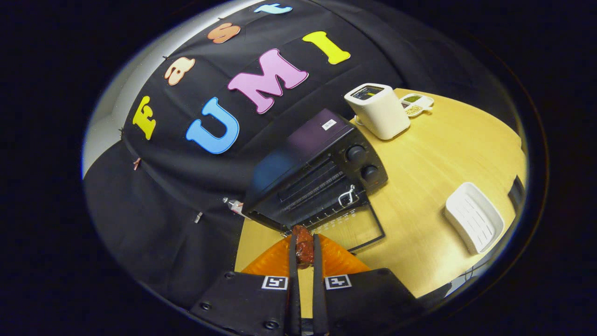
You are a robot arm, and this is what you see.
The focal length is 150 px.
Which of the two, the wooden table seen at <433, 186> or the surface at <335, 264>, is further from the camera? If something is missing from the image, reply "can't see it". The wooden table seen at <433, 186>.
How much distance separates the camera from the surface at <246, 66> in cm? 57.3 cm.
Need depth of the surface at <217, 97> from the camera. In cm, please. 64.6 cm.
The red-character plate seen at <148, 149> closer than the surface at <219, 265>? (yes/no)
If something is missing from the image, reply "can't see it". can't see it
